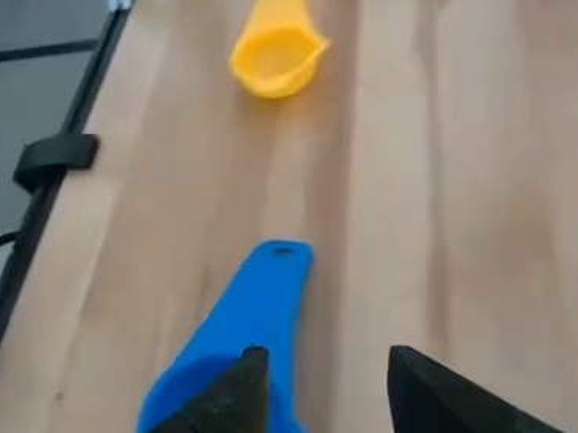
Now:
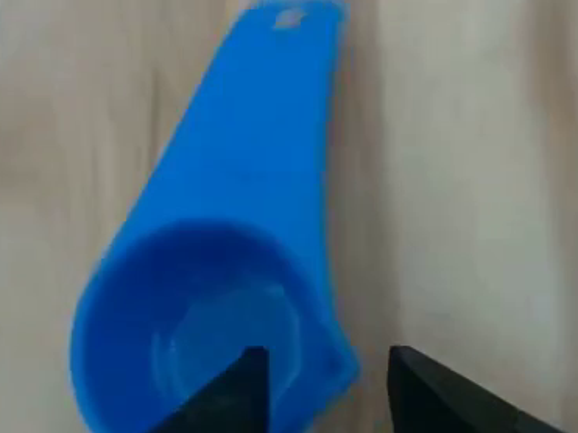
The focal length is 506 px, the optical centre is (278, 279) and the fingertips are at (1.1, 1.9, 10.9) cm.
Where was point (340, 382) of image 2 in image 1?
out of view
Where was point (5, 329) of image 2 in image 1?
[79, 413]
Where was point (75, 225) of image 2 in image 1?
[141, 350]
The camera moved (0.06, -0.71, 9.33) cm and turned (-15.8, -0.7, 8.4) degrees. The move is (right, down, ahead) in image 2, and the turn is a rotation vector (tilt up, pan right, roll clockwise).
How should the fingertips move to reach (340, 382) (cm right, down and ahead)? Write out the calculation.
In image 1: out of view, so can't triangulate
Depth ≈ 11.4 cm
Right of the camera = (x − centre x) × depth ÷ focal length = (340 − 278) × 11.4 ÷ 506 = 1.4 cm
Down from the camera = (y − centre y) × depth ÷ focal length = (382 − 279) × 11.4 ÷ 506 = 2.3 cm
Offset = (right, down, depth) − fingertips = (1.4, 2.3, 11.4) − (1.1, 1.9, 10.9) = (0.3, 0.4, 0.5) cm
Between the fingers? yes
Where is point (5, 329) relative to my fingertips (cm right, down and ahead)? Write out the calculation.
In image 1: (79, 413)
Lens distortion: small
Corrected for the turn = (79, 413) rotated by (15.8, 0.7, -8.4) degrees = (105, 296)
Parallax in x = 105 − 5 = 100 px
Pixels from centre = 105 − 278 = -173 px
Depth = (focal length × move right − pixels from centre × move ahead) ÷ parallax = (506 × 0.06 − (-173) × 9.33) ÷ 100 = (30.36 − (-1614.09)) ÷ 100 = 1644.45 ÷ 100 = 16.4 cm
Right of the camera = (x − centre x) × depth ÷ focal length = (5 − 278) × 16.4 ÷ 506 = -8.8 cm
Down from the camera = (y − centre y) × depth ÷ focal length = (329 − 279) × 16.4 ÷ 506 = 1.6 cm
Offset = (right, down, depth) − fingertips = (-8.8, 1.6, 16.4) − (1.1, 1.9, 10.9) = (-9.9, -0.3, 5.5) cm
Between the fingers? no
